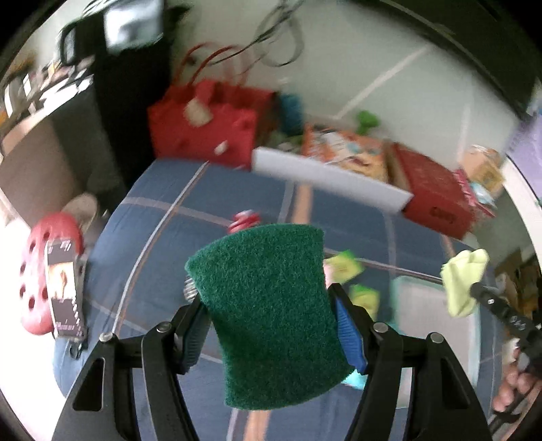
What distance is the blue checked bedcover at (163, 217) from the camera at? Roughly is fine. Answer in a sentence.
Seen from the camera, the blue checked bedcover at (163, 217) lies at a depth of 35 cm.
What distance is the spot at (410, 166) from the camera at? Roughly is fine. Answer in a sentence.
Seen from the camera, the spot at (410, 166) lies at a depth of 52 cm.
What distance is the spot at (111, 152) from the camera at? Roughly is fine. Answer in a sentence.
Seen from the camera, the spot at (111, 152) lies at a depth of 38 cm.
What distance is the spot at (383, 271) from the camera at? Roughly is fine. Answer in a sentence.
Seen from the camera, the spot at (383, 271) lies at a depth of 35 cm.
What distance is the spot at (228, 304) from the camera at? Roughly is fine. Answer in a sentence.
Seen from the camera, the spot at (228, 304) lies at a depth of 9 cm.
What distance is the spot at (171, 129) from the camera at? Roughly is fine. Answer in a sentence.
Seen from the camera, the spot at (171, 129) lies at a depth of 45 cm.
